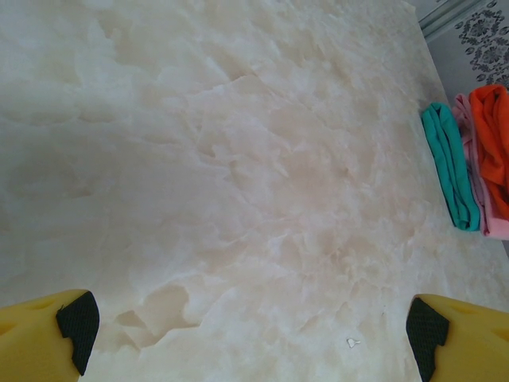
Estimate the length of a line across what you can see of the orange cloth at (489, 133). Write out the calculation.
True span ≈ 14.5 cm
Edges: (489, 85), (489, 192)
Span in pixels = 192 - 85 = 107 px
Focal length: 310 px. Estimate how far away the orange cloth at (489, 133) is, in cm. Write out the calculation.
Depth = focal length · true span / span in pixels = 310 · 14.5 / 107 = 42.0 cm
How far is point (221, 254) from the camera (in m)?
0.202
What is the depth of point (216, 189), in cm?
21.5
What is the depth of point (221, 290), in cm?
19.4
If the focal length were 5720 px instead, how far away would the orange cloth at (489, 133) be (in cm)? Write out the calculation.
Depth = focal length · true span / span in pixels = 5720 · 14.5 / 107 = 775.1 cm
